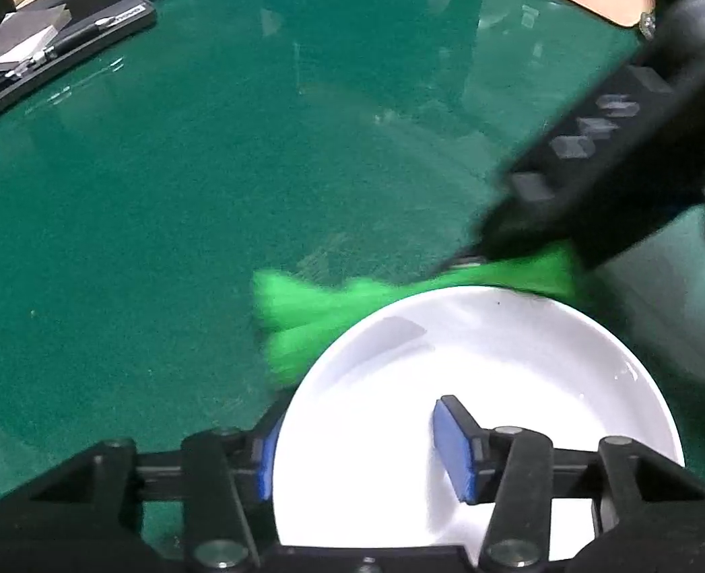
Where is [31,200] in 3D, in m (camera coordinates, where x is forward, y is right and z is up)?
(0.230, -0.176, 0.047)

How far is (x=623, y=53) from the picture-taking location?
1.038 feet

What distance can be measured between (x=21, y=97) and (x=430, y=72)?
0.286 m

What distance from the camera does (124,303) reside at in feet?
0.646

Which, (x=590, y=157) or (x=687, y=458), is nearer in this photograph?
(x=590, y=157)

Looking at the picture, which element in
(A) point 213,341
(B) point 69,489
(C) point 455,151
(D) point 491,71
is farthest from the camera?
(D) point 491,71

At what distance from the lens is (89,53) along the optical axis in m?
0.301

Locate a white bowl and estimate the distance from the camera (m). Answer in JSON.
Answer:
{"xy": [496, 362], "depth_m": 0.152}

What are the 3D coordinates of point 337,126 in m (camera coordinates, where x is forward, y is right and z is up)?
(0.254, -0.008, 0.084)

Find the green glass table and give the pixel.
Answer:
(159, 193)

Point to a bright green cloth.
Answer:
[306,315]

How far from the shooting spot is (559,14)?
34.4 cm

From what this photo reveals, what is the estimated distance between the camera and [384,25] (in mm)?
315

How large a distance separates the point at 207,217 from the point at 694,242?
24.6 cm

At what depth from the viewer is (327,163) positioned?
0.783 feet

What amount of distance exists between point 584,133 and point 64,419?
0.202 meters

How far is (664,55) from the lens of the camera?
0.097 meters

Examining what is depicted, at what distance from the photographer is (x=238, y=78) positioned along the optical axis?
280 mm

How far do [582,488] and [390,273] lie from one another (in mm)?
130

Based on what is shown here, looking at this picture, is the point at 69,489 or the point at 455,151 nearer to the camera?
the point at 69,489
